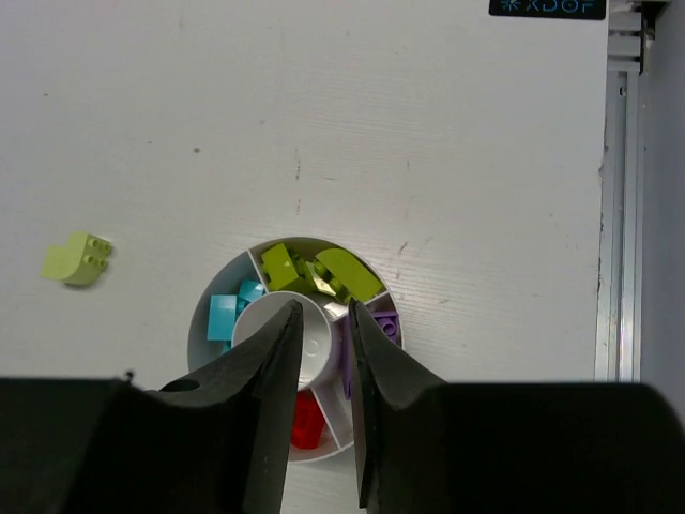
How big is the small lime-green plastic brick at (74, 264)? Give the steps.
Real size: about 4.9 cm
Edge pixels: (69, 283), (83, 233)
Size in the image = sqrt((83 - 69)^2 + (283 - 233)^2) = 52 px
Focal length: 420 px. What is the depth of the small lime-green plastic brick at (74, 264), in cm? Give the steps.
Depth = focal length * real size / size in the image = 420 * 4.9 / 52 = 39.6 cm
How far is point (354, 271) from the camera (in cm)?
28.7
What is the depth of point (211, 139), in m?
0.432
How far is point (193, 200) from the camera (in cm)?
41.9
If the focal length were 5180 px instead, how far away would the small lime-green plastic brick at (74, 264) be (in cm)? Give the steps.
Depth = focal length * real size / size in the image = 5180 * 4.9 / 52 = 488.1 cm
